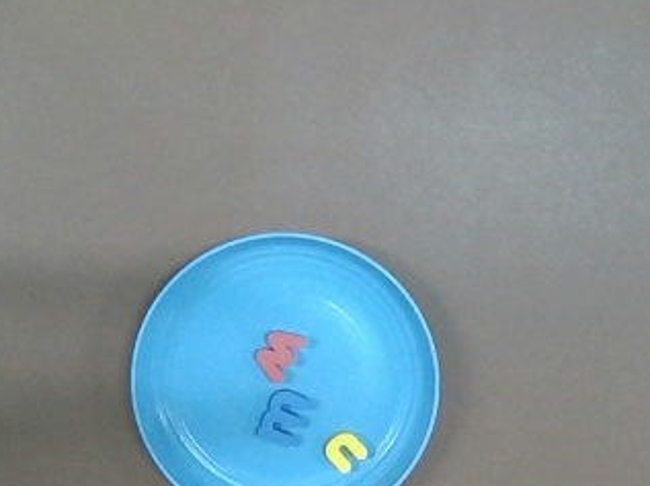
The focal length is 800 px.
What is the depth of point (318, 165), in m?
0.514
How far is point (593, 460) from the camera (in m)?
0.540
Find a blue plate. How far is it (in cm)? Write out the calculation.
Location: (288, 366)
Edges: (132, 383), (437, 383)
Size in the image = 437 - 132 = 305 px
Real size ≈ 19.7 cm
Distance = focal length * real size / size in the image = 800 * 19.7 / 305 = 51.7 cm
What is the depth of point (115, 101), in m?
0.509
